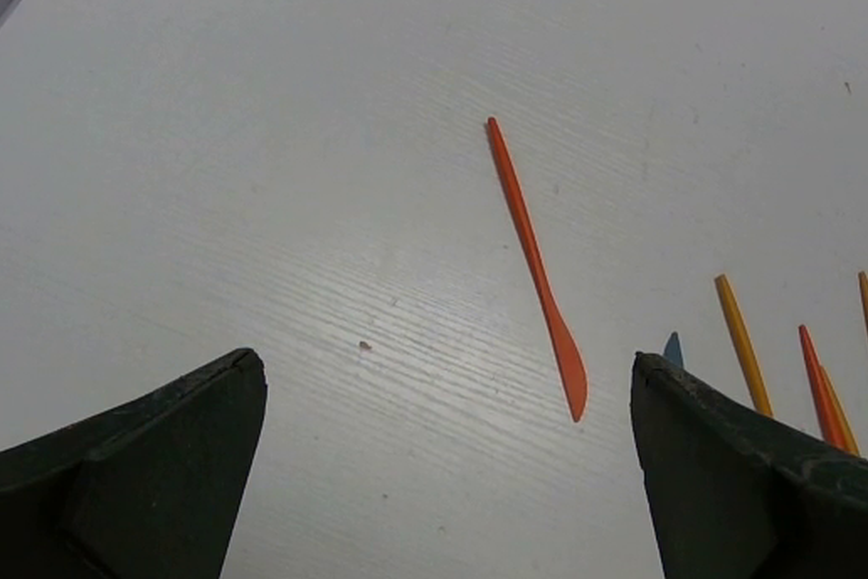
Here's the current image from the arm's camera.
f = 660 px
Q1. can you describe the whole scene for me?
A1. it's a view down onto a pale, slightly grainy surface with a few small specks on it. a thin orange tool with a flat blade-like end lies near the middle, and more thin orange, yellow and blue pieces are over on the right. two dark gripper fingers come in from the bottom corners.

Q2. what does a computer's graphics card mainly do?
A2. it mainly handles drawing the images that get shown on the screen.

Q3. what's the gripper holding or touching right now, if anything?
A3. nothing that i can see

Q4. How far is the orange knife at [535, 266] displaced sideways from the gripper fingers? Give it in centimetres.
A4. right 4.4

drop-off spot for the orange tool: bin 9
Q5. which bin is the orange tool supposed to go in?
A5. it's supposed to go in bin 9.

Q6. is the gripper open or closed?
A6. it's open, with a wide gap between the fingers.

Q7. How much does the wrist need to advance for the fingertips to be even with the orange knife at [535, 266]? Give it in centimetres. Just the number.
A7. 17.8

